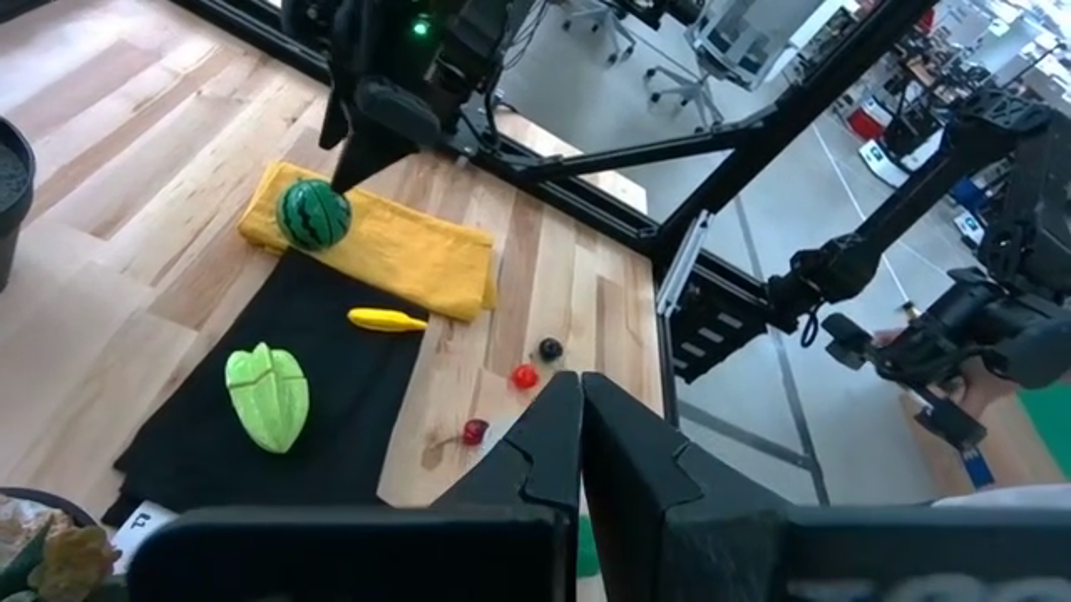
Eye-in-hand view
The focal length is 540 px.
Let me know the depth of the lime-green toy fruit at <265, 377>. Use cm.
Roughly 36.7 cm from the viewpoint.

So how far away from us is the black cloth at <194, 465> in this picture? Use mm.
The camera is 344 mm from the black cloth at <194, 465>.

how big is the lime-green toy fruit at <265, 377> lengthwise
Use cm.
It comes to about 7.4 cm.

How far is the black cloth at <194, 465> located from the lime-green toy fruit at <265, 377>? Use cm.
Around 6.8 cm, point to point.

